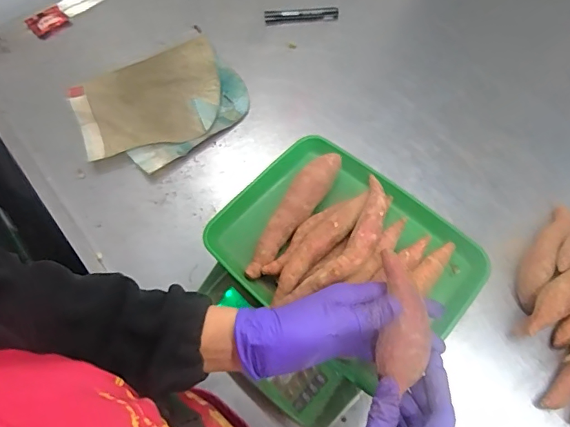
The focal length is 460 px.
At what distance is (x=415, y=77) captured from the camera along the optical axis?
816mm

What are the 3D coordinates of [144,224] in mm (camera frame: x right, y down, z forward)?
(-209, 16, 689)

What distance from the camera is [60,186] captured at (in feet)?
2.398

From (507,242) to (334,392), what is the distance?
1.125 feet

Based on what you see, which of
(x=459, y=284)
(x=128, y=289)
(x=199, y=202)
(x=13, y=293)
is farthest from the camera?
(x=199, y=202)

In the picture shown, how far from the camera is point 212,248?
0.548 metres

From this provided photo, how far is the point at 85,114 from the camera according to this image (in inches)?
29.42

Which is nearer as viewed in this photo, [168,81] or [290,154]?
[290,154]

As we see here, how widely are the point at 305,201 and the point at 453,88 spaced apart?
0.428m

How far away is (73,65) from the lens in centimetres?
87.5

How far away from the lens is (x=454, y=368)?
22.81 inches

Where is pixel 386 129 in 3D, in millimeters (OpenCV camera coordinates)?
(170, -139, 760)

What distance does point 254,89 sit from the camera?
81.9 cm

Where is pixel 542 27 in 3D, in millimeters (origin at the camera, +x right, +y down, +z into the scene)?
(555, -401, 980)

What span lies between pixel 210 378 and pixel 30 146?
47.3 cm

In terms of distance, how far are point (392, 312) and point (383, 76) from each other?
543 mm

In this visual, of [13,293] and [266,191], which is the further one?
[266,191]

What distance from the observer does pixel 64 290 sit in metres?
0.371

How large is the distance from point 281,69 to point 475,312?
0.530 meters

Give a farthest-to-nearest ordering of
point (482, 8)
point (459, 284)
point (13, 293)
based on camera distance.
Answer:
point (482, 8) > point (459, 284) > point (13, 293)

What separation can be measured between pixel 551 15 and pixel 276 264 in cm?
87.2

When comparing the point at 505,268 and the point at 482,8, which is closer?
the point at 505,268

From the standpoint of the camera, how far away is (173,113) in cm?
76.6
